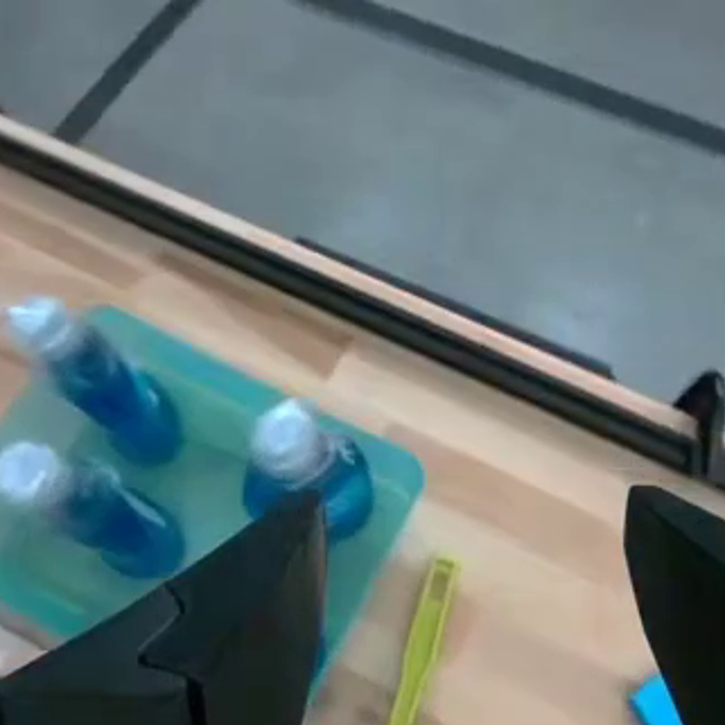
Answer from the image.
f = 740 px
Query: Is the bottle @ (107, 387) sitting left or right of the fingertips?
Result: left
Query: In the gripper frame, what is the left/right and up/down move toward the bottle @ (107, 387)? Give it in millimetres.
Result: left: 191 mm / down: 82 mm
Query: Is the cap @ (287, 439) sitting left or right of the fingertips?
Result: left
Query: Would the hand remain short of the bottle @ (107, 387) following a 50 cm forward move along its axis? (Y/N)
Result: N
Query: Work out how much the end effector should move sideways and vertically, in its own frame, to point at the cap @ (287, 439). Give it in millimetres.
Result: left: 74 mm / down: 81 mm
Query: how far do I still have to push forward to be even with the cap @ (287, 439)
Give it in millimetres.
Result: 219 mm
